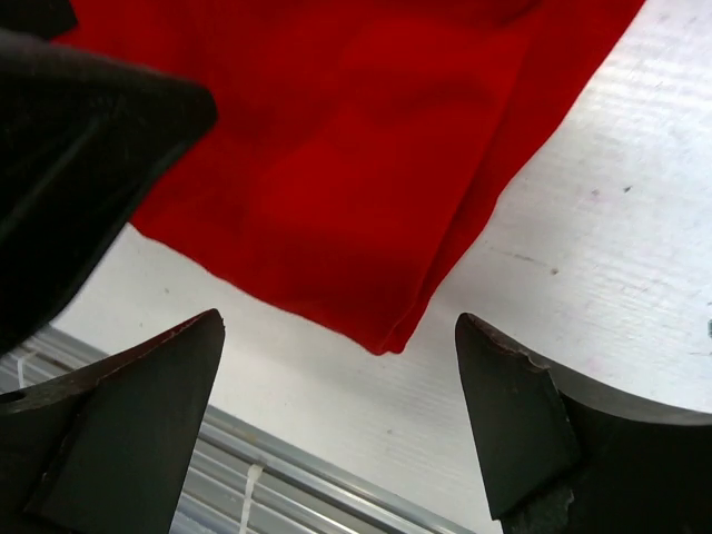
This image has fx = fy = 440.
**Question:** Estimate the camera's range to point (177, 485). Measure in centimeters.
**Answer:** 11.5 cm

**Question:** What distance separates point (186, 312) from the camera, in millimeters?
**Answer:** 261 mm

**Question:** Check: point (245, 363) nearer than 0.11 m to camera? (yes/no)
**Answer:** no

